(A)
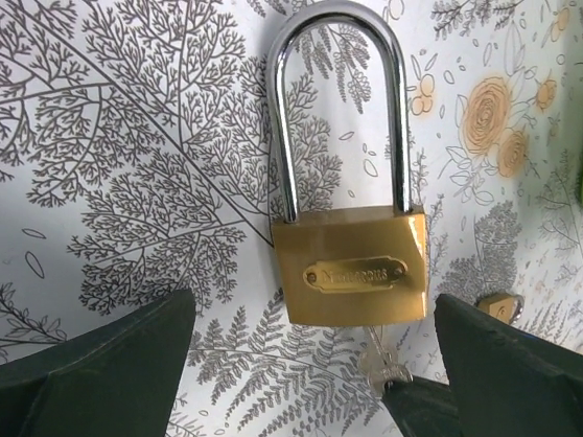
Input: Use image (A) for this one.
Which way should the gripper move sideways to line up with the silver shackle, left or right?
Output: right
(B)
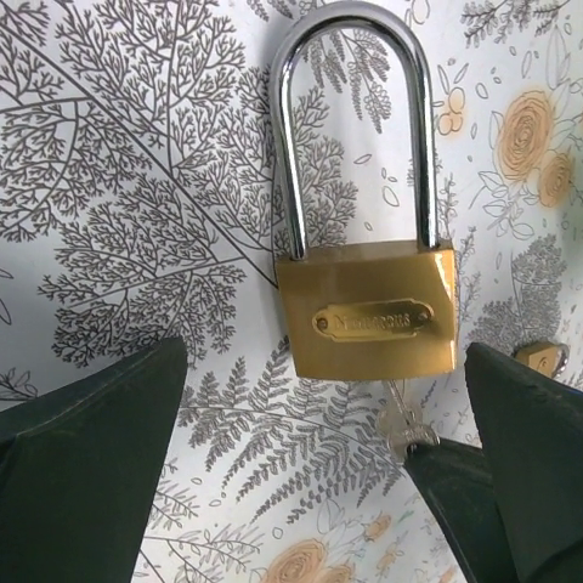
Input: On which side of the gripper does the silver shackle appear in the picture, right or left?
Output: right
